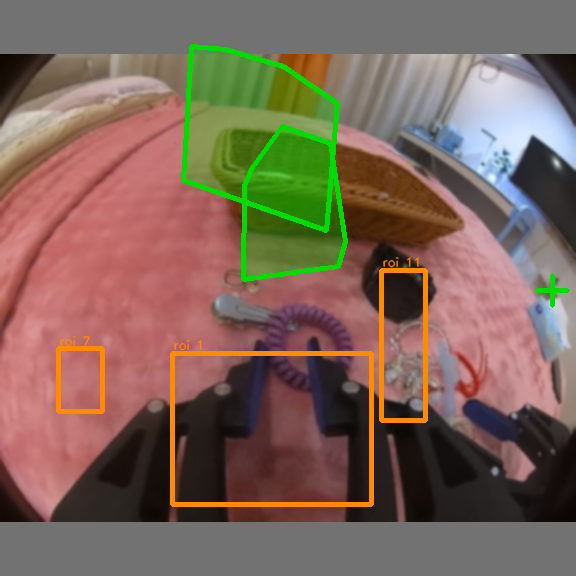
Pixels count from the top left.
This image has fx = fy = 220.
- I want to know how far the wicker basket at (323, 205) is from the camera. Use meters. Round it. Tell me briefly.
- Depth: 0.16m.
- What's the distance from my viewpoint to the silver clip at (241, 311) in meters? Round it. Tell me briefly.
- It's 0.12m away.
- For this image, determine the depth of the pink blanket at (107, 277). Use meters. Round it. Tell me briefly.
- 0.12m from the camera.
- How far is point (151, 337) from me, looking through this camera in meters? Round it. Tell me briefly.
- I'd say 0.11m.
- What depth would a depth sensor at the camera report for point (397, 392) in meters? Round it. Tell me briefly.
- About 0.12m.
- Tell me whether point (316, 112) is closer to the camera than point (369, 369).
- no
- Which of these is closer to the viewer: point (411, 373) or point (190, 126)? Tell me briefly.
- Point (411, 373) is nearer.
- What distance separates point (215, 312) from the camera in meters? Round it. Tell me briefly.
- Looks like 0.12m.
